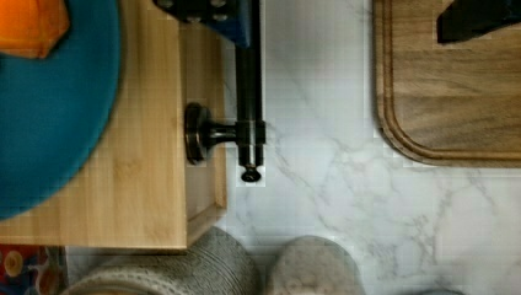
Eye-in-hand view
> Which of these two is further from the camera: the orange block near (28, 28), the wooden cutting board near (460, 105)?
wooden cutting board
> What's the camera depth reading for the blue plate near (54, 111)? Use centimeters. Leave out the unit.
27.7
